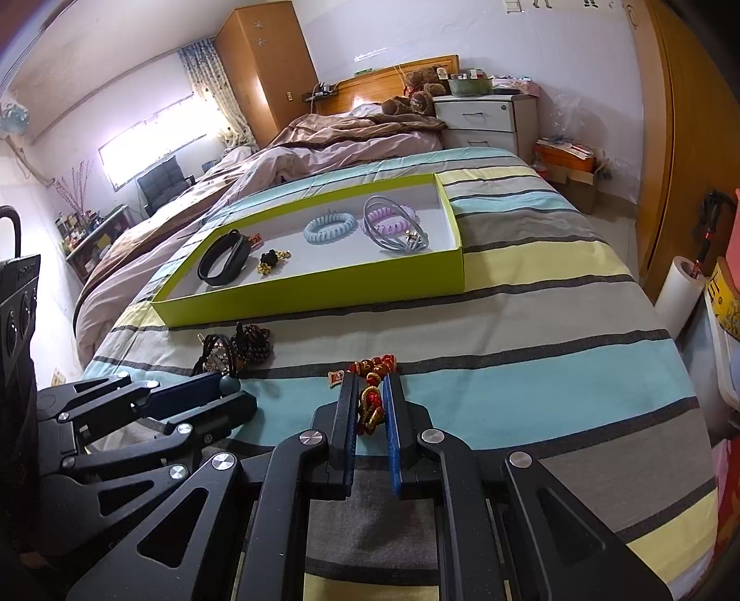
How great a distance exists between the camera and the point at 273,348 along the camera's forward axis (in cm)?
18.2

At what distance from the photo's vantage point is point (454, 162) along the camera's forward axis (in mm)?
377

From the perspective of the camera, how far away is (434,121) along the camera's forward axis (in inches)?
43.76

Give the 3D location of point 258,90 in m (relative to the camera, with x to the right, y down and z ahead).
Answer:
(-0.970, -1.948, 1.819)

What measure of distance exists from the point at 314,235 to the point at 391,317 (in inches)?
5.49

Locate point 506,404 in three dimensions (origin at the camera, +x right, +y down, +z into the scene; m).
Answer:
(0.064, 0.043, 0.115)

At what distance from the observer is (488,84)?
0.87m

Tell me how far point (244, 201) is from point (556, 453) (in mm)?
609

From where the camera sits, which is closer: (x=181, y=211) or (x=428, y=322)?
(x=428, y=322)

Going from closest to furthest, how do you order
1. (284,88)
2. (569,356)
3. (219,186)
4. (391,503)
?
(391,503) → (569,356) → (219,186) → (284,88)

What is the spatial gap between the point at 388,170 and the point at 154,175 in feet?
9.08

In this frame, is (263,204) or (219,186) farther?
(219,186)

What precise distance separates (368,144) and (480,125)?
51.8cm

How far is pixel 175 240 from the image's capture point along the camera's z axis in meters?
0.67

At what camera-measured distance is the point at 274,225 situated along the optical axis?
0.32m

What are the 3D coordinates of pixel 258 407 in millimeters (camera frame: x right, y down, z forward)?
(-63, 56, 149)

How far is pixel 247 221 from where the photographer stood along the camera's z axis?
32.1cm

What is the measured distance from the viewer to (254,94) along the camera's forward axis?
1.90m

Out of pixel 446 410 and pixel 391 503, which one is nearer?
pixel 391 503

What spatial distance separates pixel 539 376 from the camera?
119mm

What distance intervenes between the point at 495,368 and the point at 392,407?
66mm

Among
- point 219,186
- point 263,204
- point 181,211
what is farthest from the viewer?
point 219,186

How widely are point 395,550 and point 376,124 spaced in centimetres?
160.9
